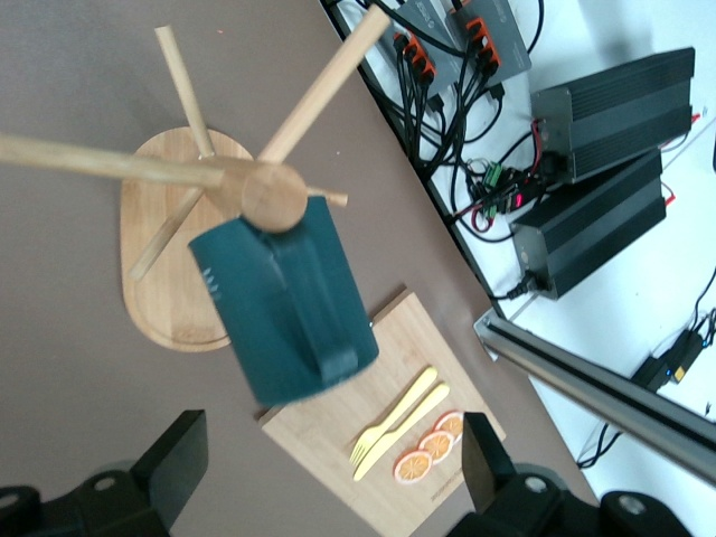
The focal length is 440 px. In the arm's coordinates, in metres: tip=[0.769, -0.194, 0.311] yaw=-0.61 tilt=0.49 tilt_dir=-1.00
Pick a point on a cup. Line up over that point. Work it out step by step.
Cup: pixel (284, 301)
Where the gripper would land: (213, 265)
Offset right in the picture ≈ -0.010 m (as if seen from straight overhead; perspective puts the point's pixel right of the landing spot)
Offset up in the picture ≈ 0.051 m (as if seen from straight overhead; perspective puts the point's pixel below the landing spot)
Picture right, in the arm's axes = (cos(yaw), sin(yaw)) = (cos(-0.61), sin(-0.61)) = (0.820, -0.573)
Picture up, in the arm's axes = (-sin(yaw), cos(yaw)) = (0.573, 0.820)
Move = offset right × picture right + offset up × picture up = -0.010 × (0.820, -0.573) + 0.051 × (0.573, 0.820) = (0.021, 0.048) m
Target = tip + move = (0.769, -0.194) + (0.021, 0.048) = (0.790, -0.146) m
Length of the move = √(0.021² + 0.048²) = 0.052 m
Lined up before moving (within 0.02 m)? 0.052 ≥ 0.02, so no
